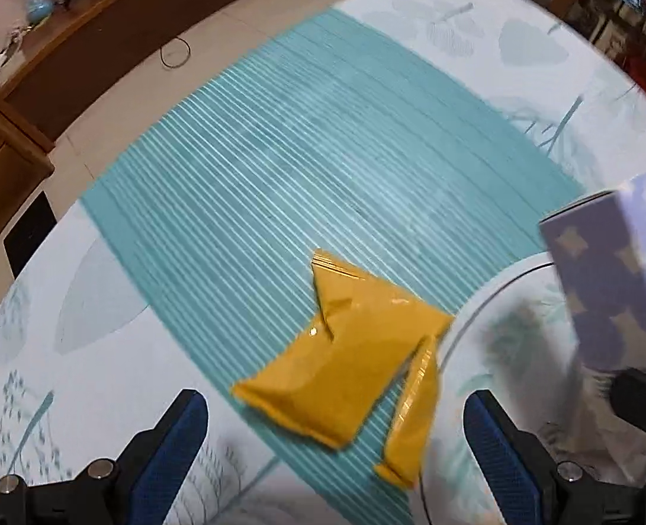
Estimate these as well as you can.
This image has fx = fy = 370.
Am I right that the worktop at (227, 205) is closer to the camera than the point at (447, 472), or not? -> No.
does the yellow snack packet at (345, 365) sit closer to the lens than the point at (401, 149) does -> Yes.
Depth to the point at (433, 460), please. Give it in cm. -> 14
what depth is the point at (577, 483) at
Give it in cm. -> 6
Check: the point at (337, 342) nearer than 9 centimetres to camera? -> No.
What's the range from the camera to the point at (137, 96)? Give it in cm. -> 109
